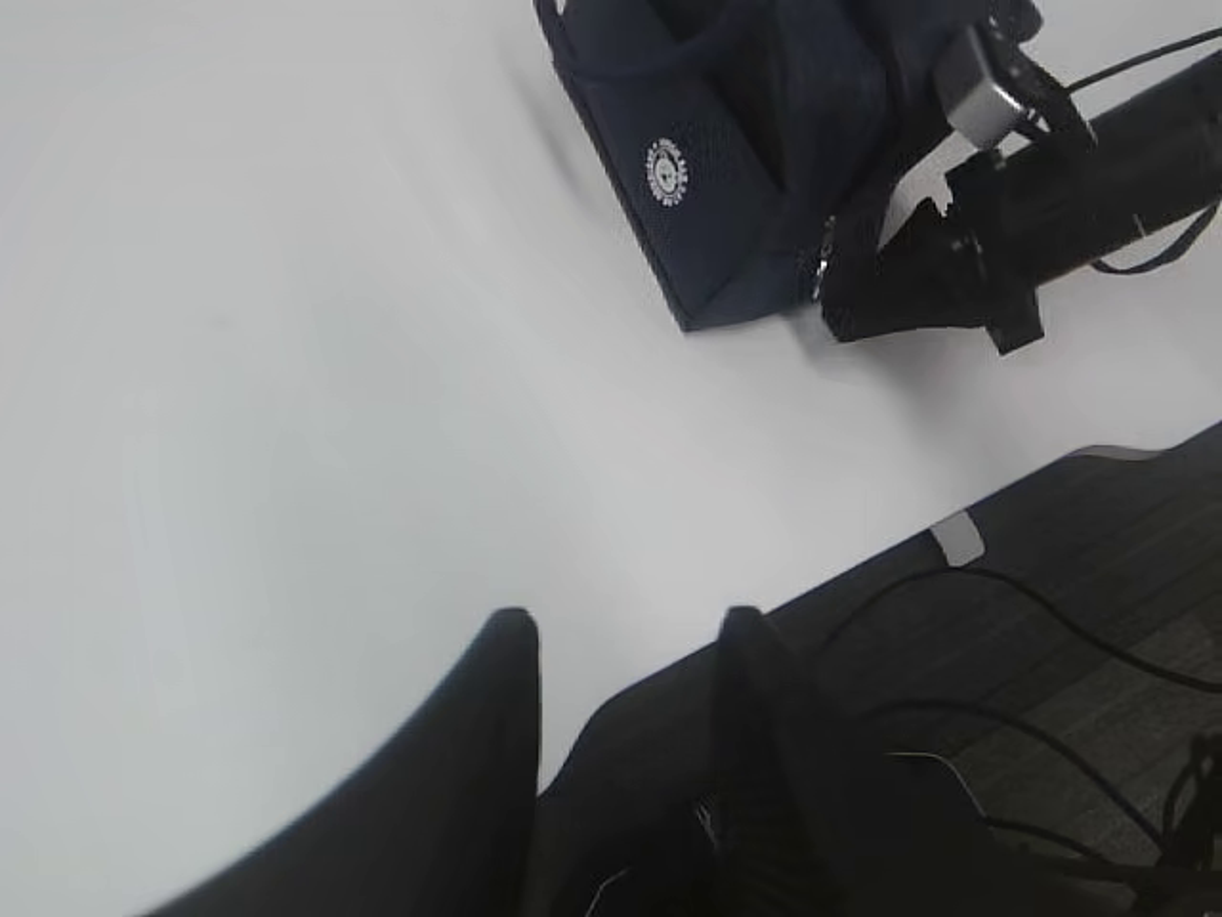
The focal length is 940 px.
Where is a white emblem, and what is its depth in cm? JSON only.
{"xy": [667, 167], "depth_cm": 49.9}
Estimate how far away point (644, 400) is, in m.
0.53
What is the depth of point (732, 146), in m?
0.45
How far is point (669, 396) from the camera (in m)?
0.53
